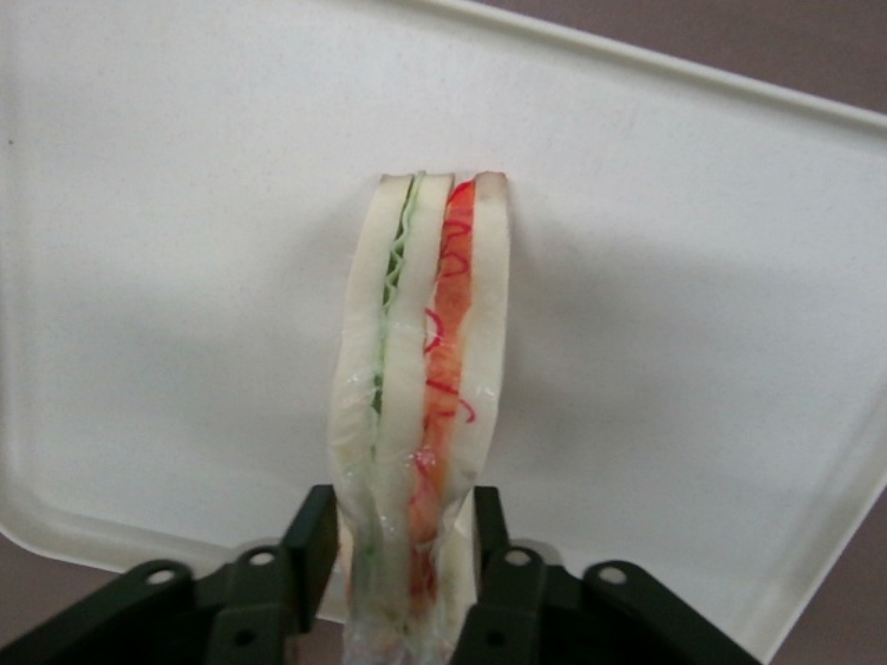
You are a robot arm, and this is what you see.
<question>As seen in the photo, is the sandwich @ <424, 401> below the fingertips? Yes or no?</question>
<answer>no</answer>
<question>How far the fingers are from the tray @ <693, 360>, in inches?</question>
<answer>5.1 inches</answer>
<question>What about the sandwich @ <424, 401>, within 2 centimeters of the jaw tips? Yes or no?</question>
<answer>no</answer>
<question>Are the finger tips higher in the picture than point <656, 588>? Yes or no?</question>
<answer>yes</answer>
